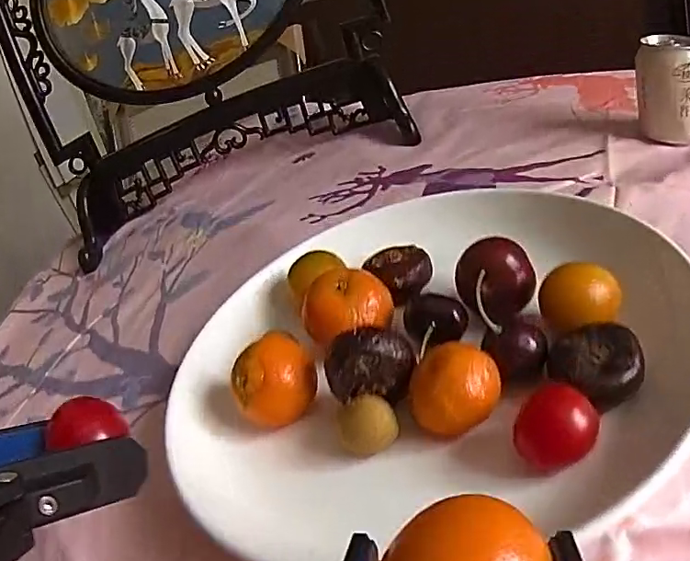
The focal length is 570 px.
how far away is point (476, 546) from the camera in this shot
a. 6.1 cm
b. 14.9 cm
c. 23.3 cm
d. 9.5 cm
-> d
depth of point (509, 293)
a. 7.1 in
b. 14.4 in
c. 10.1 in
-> c
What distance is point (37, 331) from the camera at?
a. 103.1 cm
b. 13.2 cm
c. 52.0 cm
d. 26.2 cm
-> c
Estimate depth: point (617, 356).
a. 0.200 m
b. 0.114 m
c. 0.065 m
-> a
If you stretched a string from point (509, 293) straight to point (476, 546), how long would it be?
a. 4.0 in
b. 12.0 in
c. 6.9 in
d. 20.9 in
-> c
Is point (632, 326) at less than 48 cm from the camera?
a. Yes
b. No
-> a
